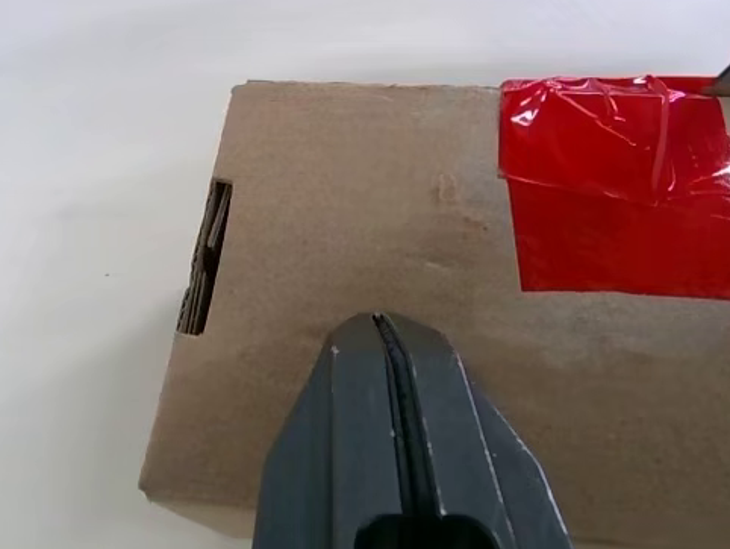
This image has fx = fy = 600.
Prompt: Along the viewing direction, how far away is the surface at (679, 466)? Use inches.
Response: That's 3.5 in.

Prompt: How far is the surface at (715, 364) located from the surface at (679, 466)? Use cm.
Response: Approximately 1.8 cm.

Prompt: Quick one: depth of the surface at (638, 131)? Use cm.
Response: 12.3 cm, roughly.

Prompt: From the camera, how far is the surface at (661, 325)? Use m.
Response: It's 0.099 m away.

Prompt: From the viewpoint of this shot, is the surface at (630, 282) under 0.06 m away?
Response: no

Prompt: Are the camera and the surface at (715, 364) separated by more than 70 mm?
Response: yes

